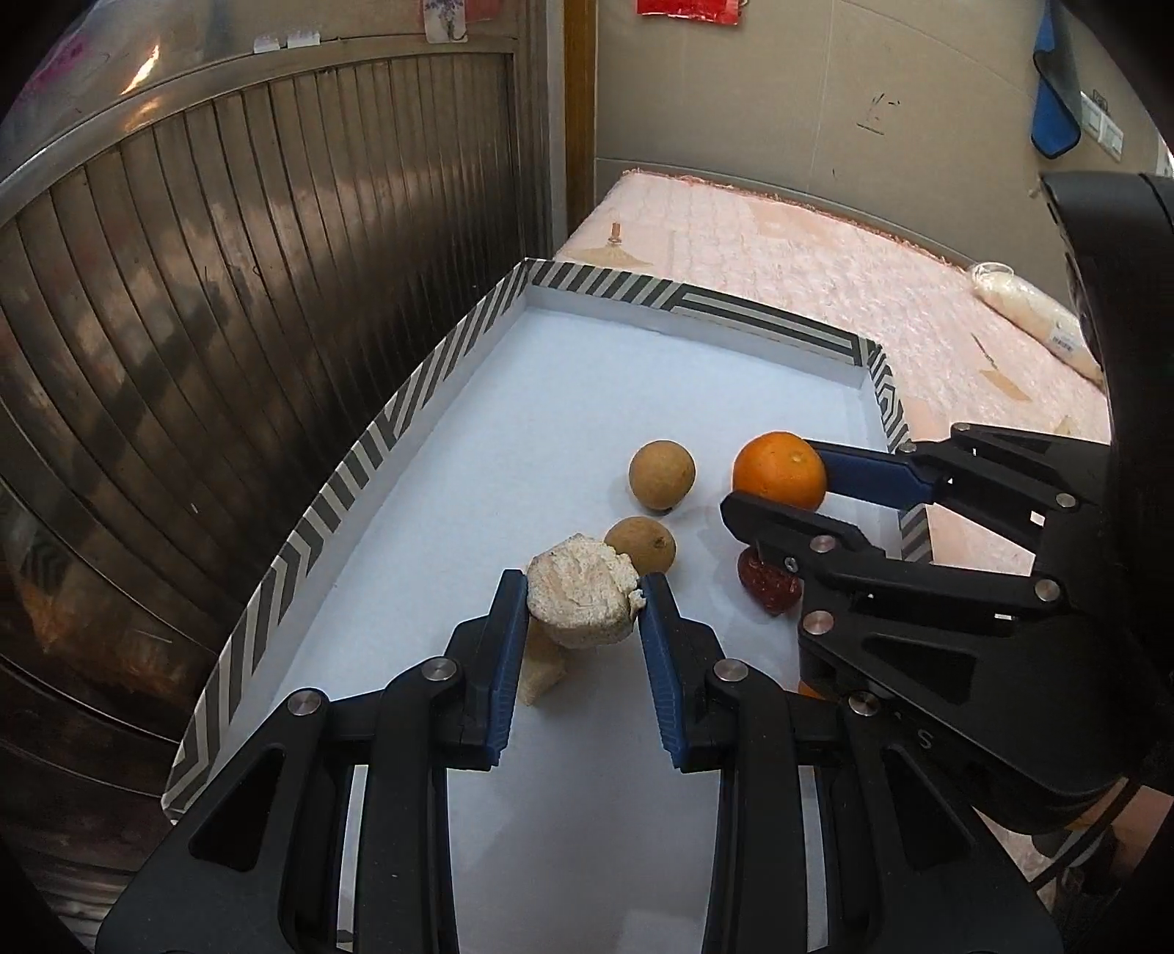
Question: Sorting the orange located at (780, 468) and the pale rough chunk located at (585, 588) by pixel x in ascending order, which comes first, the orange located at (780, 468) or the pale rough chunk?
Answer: the pale rough chunk

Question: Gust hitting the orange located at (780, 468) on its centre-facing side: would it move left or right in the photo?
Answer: right

